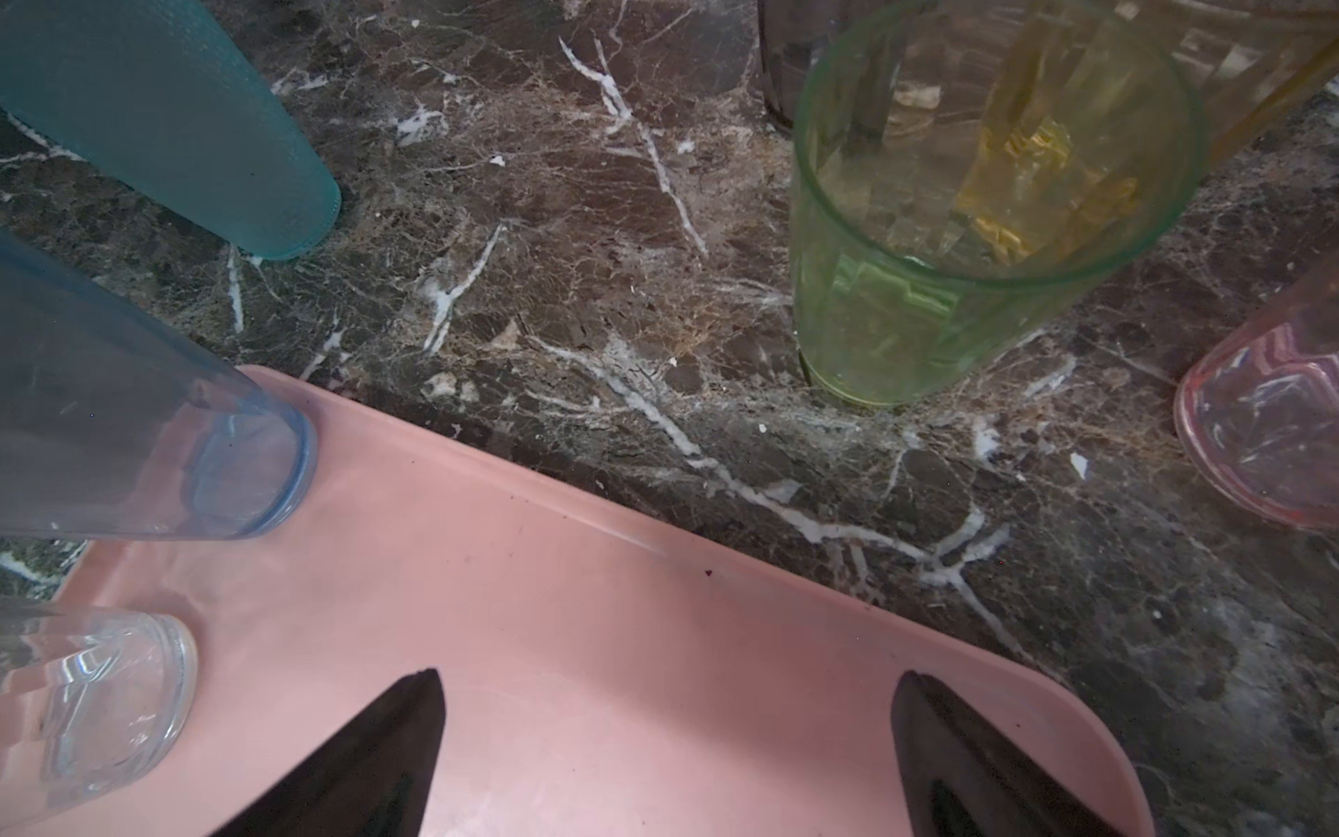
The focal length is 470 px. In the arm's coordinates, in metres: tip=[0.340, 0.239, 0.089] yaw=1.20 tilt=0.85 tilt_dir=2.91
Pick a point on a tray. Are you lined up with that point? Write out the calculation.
Tray: pixel (667, 684)
Where the gripper would land if it went straight down: (693, 672)
Gap right in the image: about -0.009 m
Gap up in the image: about -0.005 m
Image right, in the arm's axes = (cos(yaw), sin(yaw)) = (cos(1.20), sin(1.20)) = (0.362, 0.932)
Image up, in the arm's axes = (-sin(yaw), cos(yaw)) = (-0.932, 0.362)
Move = gap right * image right + gap up * image up = -0.009 * (0.362, 0.932) + (-0.005) * (-0.932, 0.362) = (0.001, -0.010) m
New position = tip + move = (0.340, 0.239) + (0.001, -0.010) = (0.341, 0.229) m
Length of the move = sqrt(0.001^2 + (-0.010)^2) = 0.010 m
Lined up (within 0.02 m)? 0.010 < 0.02, so yes
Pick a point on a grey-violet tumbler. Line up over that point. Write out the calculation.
Grey-violet tumbler: pixel (146, 443)
Where the gripper would land if it went straight down: (693, 672)
Gap right in the image: about -0.161 m
Gap up in the image: about 0.065 m
Image right, in the arm's axes = (cos(yaw), sin(yaw)) = (cos(1.20), sin(1.20)) = (0.362, 0.932)
Image up, in the arm's axes = (-sin(yaw), cos(yaw)) = (-0.932, 0.362)
Move = gap right * image right + gap up * image up = -0.161 * (0.362, 0.932) + 0.065 * (-0.932, 0.362) = (-0.119, -0.127) m
New position = tip + move = (0.340, 0.239) + (-0.119, -0.127) = (0.221, 0.112) m
Length of the move = sqrt((-0.119)^2 + (-0.127)^2) = 0.174 m
Lined up to begin with (within 0.02 m)? 0.174 >= 0.02, so no
